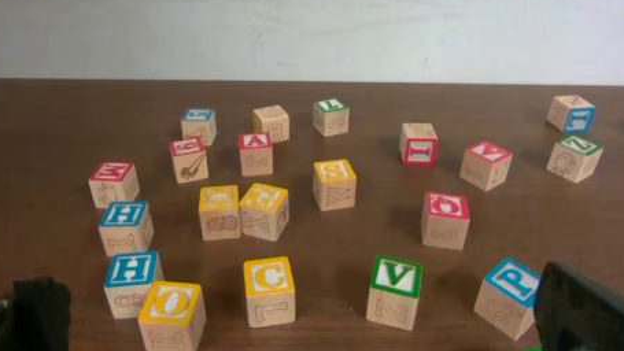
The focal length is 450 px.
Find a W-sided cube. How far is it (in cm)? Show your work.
Location: (395, 279)
Opposite edges: (388, 324), (401, 260)
Size in pixels = sqrt((401 - 388)^2 + (324 - 260)^2) = 65 px
True size: about 4.1 cm
Distance = focal length * true size / size in pixels = 450 * 4.1 / 65 = 28.4 cm
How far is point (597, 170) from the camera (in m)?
0.431
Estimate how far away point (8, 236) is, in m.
0.363
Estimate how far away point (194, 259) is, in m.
0.337
